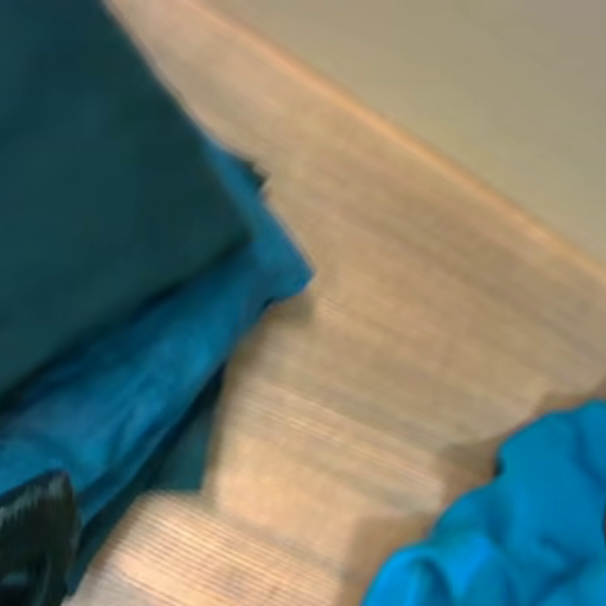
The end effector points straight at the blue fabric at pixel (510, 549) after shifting 114 mm to the right and 244 mm down.
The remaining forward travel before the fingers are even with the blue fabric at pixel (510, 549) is 191 mm.
